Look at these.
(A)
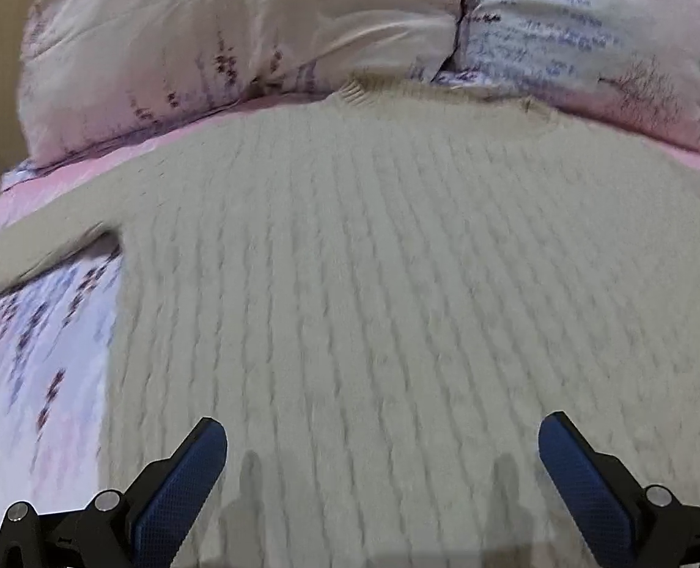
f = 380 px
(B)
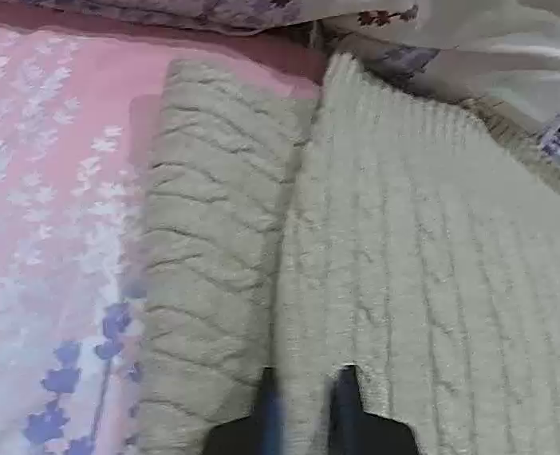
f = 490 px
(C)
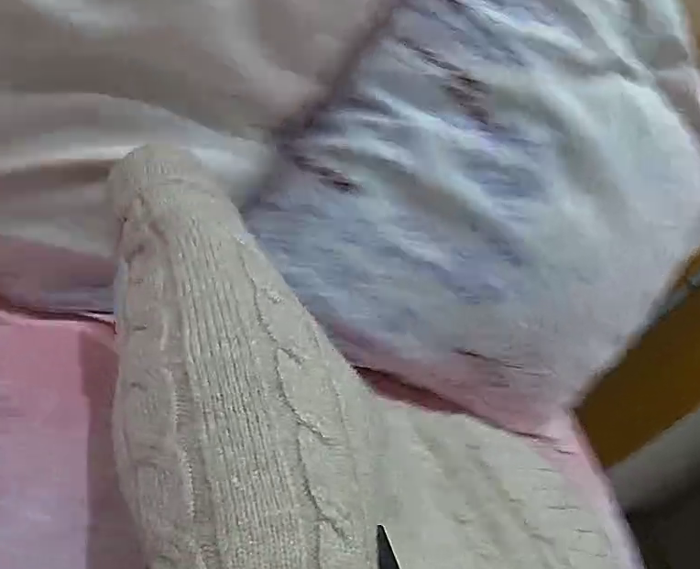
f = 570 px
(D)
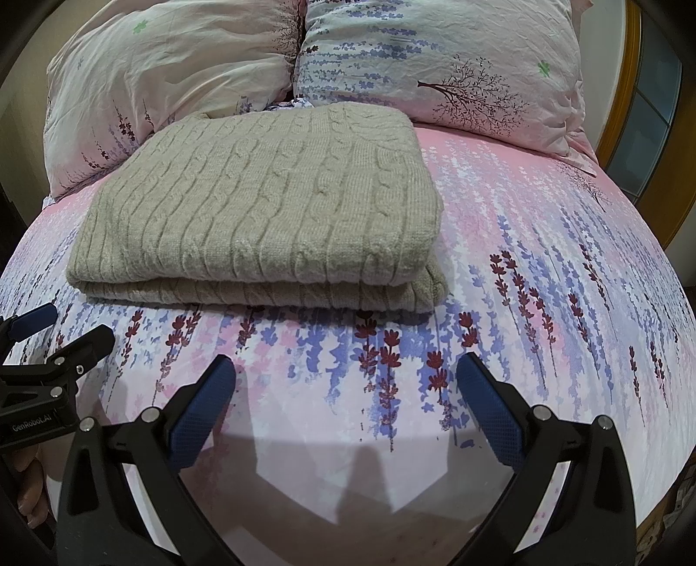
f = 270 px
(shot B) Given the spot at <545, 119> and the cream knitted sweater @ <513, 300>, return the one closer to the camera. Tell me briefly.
Looks like the cream knitted sweater @ <513, 300>.

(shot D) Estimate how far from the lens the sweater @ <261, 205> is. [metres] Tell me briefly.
Looks like 0.112 m.

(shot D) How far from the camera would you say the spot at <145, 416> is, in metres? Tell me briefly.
About 0.057 m from the camera.

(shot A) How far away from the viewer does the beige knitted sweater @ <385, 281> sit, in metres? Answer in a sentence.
That's 0.176 m.

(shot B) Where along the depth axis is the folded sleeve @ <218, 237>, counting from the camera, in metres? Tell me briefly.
0.139 m from the camera.

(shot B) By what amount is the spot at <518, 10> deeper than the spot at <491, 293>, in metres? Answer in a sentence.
My estimate is 0.041 m.

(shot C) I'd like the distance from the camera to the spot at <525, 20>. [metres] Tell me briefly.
Approximately 0.280 m.

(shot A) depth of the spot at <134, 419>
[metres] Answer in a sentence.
Its depth is about 0.132 m.

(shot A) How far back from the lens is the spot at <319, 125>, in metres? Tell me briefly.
Roughly 0.293 m.

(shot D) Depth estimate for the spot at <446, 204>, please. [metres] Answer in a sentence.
That's 0.179 m.

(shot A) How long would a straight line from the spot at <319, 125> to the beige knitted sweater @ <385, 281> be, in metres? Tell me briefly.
Straight line: 0.180 m.

